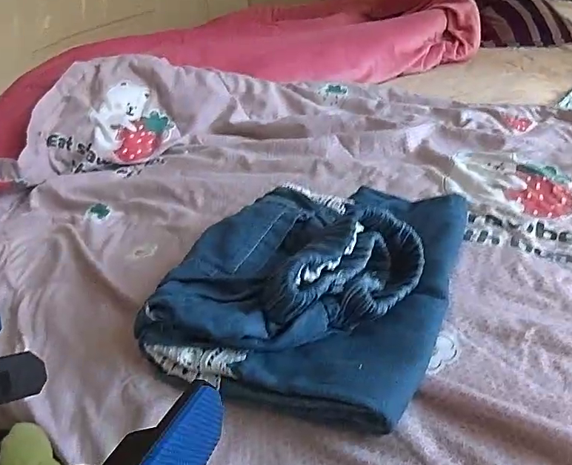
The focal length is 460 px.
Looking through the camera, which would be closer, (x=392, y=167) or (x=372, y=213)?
(x=372, y=213)

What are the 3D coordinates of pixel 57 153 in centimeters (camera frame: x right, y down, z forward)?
(-37.0, -12.6, 65.5)

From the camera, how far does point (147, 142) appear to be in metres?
0.676

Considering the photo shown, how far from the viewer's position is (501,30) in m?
1.289

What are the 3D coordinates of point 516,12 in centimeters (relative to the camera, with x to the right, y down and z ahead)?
(73.8, -78.0, 129.3)

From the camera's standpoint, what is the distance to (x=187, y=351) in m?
0.275

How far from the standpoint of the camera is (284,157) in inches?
21.72

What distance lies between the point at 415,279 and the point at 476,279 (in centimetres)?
6.0

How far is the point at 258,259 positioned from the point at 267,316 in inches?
2.35

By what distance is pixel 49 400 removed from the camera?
306 mm

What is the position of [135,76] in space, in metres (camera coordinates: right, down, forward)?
(-0.266, -0.262, 0.720)

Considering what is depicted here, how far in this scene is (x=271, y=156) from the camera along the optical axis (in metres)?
0.566

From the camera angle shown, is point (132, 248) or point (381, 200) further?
point (132, 248)

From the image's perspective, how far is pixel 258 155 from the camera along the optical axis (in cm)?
57.6

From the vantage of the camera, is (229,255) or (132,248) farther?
(132,248)

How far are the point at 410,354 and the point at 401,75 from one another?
87.3 centimetres

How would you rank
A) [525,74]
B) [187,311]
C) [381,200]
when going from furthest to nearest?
[525,74] > [381,200] > [187,311]

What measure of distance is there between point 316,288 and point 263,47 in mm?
740

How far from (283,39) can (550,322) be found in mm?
816

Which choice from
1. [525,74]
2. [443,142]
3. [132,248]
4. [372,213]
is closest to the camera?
[372,213]

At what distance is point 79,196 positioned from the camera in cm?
59.1

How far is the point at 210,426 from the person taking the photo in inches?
4.27

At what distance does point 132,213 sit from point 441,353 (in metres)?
0.403
